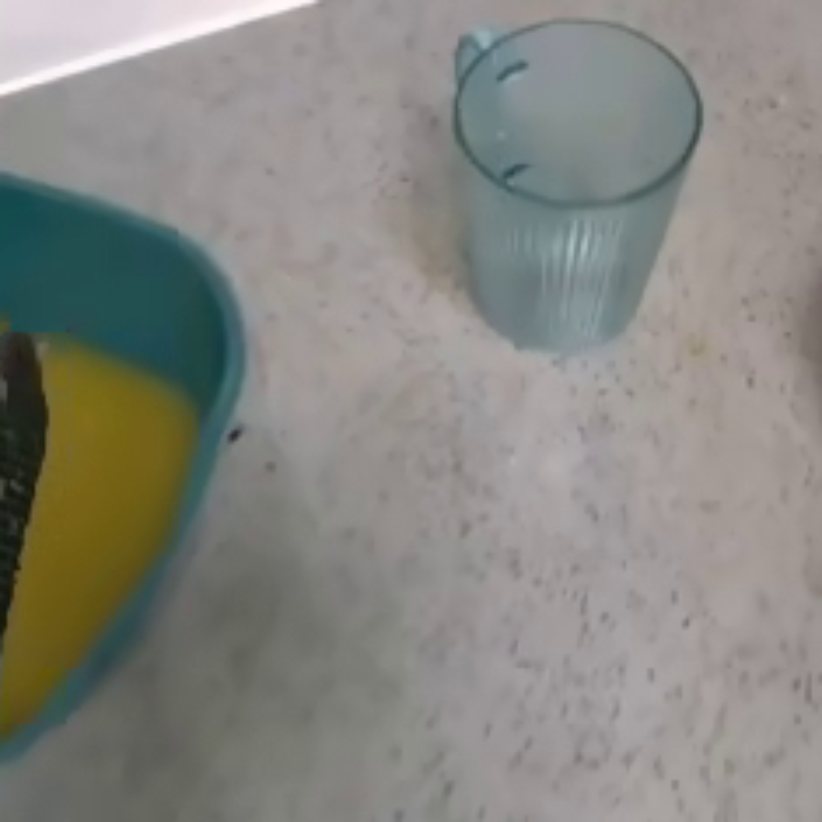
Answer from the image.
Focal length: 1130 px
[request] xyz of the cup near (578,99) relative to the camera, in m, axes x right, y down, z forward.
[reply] (0.073, -0.110, 0.418)
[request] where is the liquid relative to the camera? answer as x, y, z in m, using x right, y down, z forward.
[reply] (-0.103, 0.011, 0.460)
